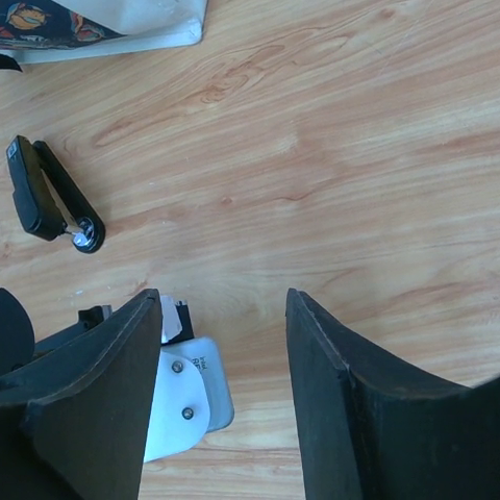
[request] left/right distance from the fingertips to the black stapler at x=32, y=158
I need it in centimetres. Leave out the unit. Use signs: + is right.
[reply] -18.4
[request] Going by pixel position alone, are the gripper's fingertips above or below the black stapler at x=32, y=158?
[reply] below
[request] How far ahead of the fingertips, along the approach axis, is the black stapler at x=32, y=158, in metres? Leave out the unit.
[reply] 0.268
